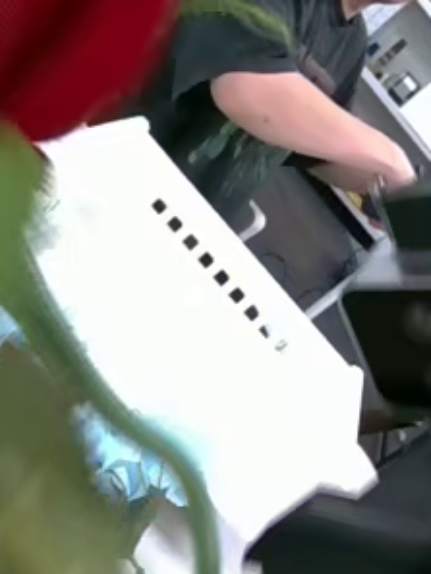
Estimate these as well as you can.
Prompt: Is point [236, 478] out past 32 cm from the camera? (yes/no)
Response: Yes.

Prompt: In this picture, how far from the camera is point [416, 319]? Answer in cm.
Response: 17.3 cm.

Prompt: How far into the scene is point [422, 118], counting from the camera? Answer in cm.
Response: 287.1 cm.

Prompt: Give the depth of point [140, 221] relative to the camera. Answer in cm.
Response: 81.9 cm.

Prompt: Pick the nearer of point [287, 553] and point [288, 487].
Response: Point [287, 553].

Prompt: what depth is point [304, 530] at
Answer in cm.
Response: 18.1 cm.

